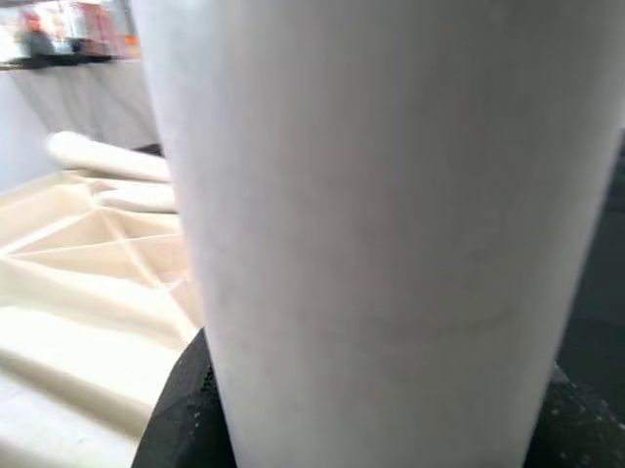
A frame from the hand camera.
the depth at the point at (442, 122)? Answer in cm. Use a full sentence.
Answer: From the viewpoint of this photo, the point at (442, 122) is 3.8 cm away.
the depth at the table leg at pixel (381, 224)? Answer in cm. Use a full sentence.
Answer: From the viewpoint of this photo, the table leg at pixel (381, 224) is 4.2 cm away.
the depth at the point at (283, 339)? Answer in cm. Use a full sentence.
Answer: From the viewpoint of this photo, the point at (283, 339) is 5.1 cm away.
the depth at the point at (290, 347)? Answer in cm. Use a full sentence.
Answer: From the viewpoint of this photo, the point at (290, 347) is 5.1 cm away.
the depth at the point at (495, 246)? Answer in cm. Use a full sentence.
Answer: From the viewpoint of this photo, the point at (495, 246) is 4.4 cm away.
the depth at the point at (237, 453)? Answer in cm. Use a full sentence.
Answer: From the viewpoint of this photo, the point at (237, 453) is 6.2 cm away.
